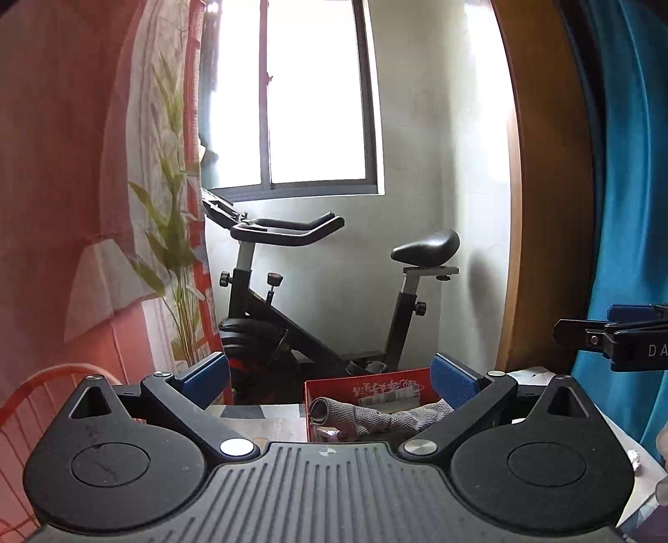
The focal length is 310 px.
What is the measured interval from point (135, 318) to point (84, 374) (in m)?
0.177

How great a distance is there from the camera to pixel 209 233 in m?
1.264

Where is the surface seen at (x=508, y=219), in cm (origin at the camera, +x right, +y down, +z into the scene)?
(51.6, -17.8, 77.8)

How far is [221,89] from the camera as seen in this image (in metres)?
1.279

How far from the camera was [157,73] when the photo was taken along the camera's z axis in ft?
1.636

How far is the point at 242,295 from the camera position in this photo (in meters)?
1.050

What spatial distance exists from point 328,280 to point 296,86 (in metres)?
0.940

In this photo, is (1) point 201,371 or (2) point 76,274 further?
(2) point 76,274

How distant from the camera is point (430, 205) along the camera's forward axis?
1282 mm

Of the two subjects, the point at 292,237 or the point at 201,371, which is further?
the point at 292,237

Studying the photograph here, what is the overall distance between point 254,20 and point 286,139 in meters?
0.751

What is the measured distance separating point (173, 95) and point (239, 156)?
0.778 metres

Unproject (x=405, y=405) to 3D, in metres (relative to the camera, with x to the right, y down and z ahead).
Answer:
(0.154, 0.250, 0.585)

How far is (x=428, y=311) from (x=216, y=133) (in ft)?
4.355

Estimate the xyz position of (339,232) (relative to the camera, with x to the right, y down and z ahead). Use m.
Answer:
(0.045, -0.209, 1.297)

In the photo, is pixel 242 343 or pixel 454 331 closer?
pixel 242 343

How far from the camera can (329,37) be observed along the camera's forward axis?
3.988ft

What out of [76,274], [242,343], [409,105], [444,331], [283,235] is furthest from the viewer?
[444,331]

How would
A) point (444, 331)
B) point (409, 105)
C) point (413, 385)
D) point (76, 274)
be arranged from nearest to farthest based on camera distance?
point (76, 274) → point (413, 385) → point (409, 105) → point (444, 331)

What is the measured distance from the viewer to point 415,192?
4.162 feet

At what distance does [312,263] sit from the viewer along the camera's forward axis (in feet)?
4.339

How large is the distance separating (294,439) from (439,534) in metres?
0.626

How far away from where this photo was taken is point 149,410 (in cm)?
8.3
